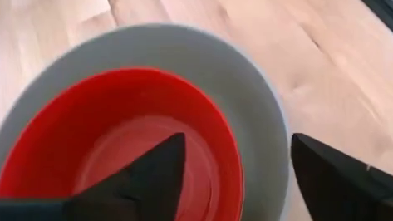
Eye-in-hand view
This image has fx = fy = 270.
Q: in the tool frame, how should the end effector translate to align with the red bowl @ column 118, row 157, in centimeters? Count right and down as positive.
(-6.9, +3.2)
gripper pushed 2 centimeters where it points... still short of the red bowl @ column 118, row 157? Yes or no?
yes
